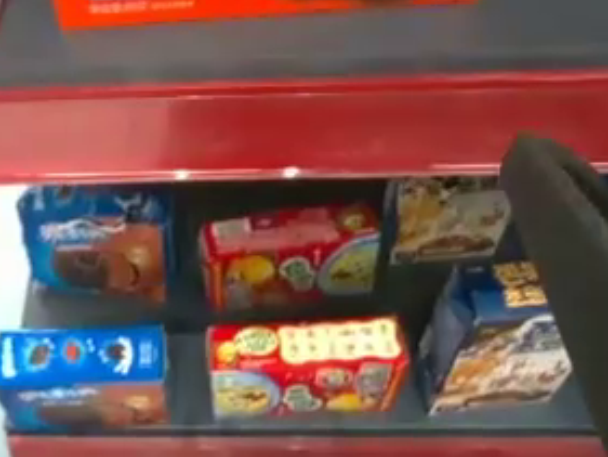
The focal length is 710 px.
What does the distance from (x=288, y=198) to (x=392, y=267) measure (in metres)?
0.127

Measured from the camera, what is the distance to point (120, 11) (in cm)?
26.2

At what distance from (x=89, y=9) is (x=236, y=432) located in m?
0.390

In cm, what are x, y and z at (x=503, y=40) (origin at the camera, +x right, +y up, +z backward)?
(7.3, 7.1, -28.0)

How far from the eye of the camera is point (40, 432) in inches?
21.48

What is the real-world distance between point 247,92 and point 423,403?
400 mm

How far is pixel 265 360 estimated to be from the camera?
0.527m

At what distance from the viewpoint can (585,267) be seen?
4.34 inches

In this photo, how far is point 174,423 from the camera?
555 mm

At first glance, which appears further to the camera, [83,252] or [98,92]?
[83,252]

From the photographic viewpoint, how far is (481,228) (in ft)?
2.161

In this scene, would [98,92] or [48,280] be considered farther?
[48,280]

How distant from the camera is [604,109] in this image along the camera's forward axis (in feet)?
0.938

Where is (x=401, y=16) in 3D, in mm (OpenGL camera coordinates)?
(37, 83, -283)

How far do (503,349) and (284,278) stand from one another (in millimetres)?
180

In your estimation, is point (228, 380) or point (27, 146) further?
point (228, 380)

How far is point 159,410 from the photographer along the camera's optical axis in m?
0.540

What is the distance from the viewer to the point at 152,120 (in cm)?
26.1

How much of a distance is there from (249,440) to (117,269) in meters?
0.183

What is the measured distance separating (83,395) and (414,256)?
0.320 m

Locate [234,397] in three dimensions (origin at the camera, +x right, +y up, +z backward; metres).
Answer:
(-0.055, -0.130, -0.551)
